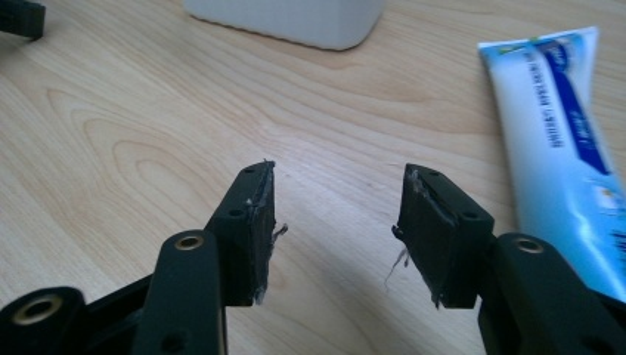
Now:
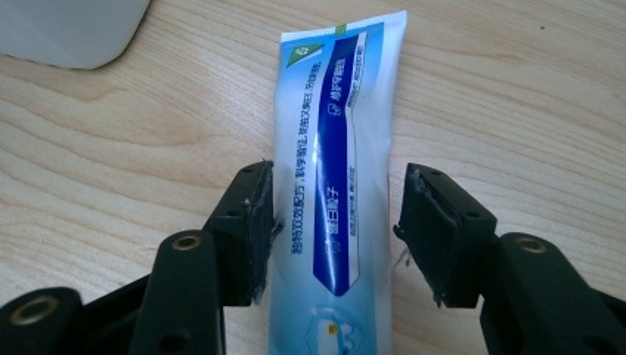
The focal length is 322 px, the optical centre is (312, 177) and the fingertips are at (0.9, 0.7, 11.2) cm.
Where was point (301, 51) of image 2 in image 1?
[507, 48]
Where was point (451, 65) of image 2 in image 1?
out of view
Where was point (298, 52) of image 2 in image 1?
[504, 49]
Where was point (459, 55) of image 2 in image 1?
out of view
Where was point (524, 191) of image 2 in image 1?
out of view
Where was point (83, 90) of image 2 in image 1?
[330, 63]
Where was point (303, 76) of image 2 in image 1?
[521, 58]
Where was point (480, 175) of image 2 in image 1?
out of view
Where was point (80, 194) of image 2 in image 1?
[332, 123]
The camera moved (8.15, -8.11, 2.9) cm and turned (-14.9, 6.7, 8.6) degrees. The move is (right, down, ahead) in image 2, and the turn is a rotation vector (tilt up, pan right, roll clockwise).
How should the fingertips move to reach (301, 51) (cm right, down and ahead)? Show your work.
Same point in image 1: (507, 48)
Lens distortion: small
Corrected for the turn = (507, 48) rotated by (14.9, -6.7, -8.6) degrees = (456, -80)
Disparity in x = 456 - 301 = 155 px
Pixels from centre = 456 - 312 = 144 px
Depth = (focal length × move right - pixels from centre × move ahead) / disparity = (322 × 8.15 - 144 × 2.9) / 155 = (2624.3 - 417.6) / 155 = 2206.7 / 155 = 14.2 cm
Right of the camera = (x - centre x) × depth / focal length = (301 - 312) × 14.2 / 322 = -0.5 cm
Down from the camera = (y - centre y) × depth / focal length = (51 - 177) × 14.2 / 322 = -5.6 cm
From the fingertips = (right, down, depth) - fingertips = (-0.5, -5.6, 14.2) - (0.9, 0.7, 11.2) = (-1.4, -6.3, 3.0) cm
Is that point where the fingertips would close? no
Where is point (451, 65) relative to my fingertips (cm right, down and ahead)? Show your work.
Same point in image 1: out of view, so can't triangulate
Depth by eye ≈ 15.2 cm
Right of the camera = (x - centre x) × depth / focal length = (451 - 312) × 15.2 / 322 = 6.6 cm
Down from the camera = (y - centre y) × depth / focal length = (65 - 177) × 15.2 / 322 = -5.3 cm
From the fingertips = (right, down, depth) - fingertips = (6.6, -5.3, 15.2) - (0.9, 0.7, 11.2) = (5.7, -6.0, 4.0) cm
Is that point where the fingertips would close? no
